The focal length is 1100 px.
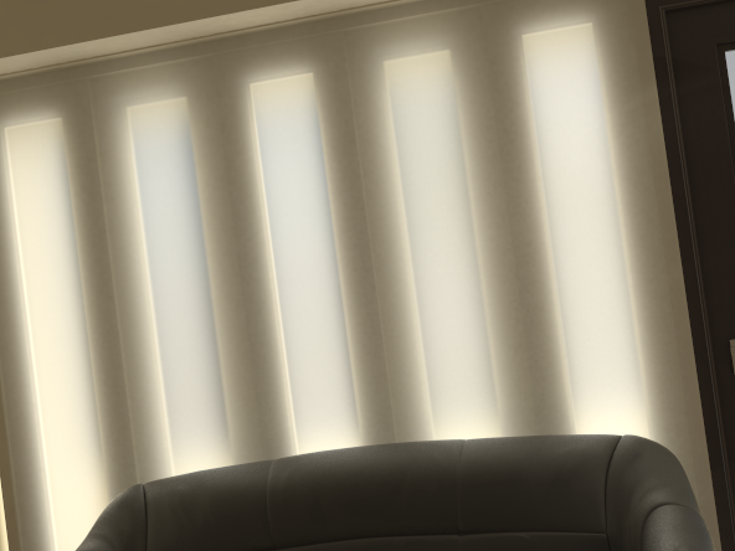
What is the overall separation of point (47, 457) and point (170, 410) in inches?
23.2

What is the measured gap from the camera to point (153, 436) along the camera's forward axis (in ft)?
14.9

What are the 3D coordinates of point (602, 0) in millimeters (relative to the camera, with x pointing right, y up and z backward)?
(882, 1031, -4101)

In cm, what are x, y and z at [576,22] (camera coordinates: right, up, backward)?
(79, 95, -412)

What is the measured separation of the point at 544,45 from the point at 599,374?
126cm

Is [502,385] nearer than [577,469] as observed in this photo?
No

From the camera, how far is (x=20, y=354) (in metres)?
4.67

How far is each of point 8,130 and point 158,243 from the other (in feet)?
2.73

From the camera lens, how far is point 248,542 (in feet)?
13.1

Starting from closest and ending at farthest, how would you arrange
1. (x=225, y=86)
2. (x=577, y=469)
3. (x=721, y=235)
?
(x=577, y=469)
(x=721, y=235)
(x=225, y=86)

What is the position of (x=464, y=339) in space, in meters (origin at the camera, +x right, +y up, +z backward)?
(0.38, -0.25, -4.23)

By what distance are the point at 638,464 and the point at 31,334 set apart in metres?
2.54

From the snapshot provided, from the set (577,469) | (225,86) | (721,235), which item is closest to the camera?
(577,469)

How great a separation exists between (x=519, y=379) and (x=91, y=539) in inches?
68.0

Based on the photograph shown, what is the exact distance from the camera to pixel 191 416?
4490 mm

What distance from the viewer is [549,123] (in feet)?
13.6

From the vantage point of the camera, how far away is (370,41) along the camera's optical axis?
4309 mm

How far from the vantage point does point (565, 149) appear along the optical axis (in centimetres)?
414

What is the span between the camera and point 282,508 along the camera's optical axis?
397 centimetres

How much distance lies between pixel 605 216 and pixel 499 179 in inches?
16.6

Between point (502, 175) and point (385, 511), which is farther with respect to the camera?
point (502, 175)

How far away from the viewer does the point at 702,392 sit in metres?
4.04
